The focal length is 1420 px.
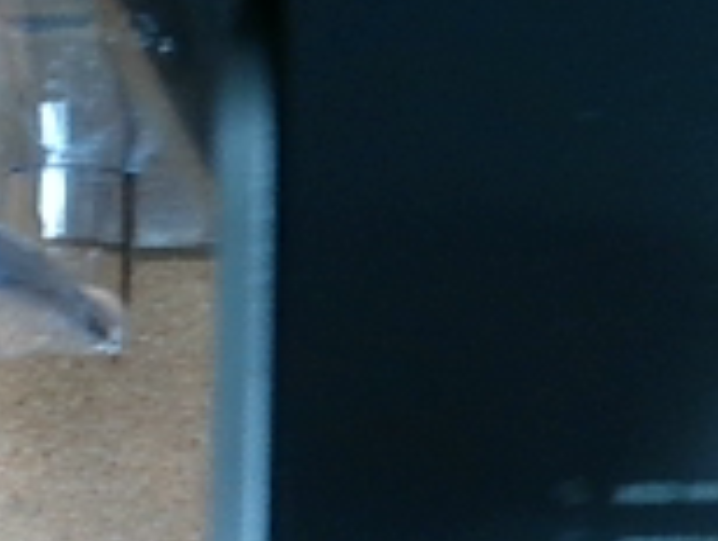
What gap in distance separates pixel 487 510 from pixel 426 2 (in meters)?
0.05

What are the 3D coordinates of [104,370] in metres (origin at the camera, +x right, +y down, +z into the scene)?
(-0.076, 0.030, 0.435)

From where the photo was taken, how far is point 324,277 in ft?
0.43

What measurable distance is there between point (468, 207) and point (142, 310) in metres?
0.31

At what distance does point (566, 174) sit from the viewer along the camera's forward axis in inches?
5.26

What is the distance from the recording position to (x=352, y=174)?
13.3cm

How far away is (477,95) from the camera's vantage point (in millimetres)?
134

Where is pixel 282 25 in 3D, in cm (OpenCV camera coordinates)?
(-0.7, -2.3, 13.6)

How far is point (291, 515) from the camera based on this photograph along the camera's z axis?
0.13 meters

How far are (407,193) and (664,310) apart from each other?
26 millimetres

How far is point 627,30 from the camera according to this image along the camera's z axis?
0.14 metres

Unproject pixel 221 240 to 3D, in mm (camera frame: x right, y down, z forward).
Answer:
(-13, -3, 133)

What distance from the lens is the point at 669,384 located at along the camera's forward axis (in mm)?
131

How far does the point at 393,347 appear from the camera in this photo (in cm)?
13.1

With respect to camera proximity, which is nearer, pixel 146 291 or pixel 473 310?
pixel 473 310

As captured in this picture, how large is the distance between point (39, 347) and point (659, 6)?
0.517ft

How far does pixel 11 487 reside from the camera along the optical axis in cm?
43.0

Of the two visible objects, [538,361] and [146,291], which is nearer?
[538,361]

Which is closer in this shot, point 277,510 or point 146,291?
point 277,510

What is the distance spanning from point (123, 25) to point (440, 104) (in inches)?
4.24
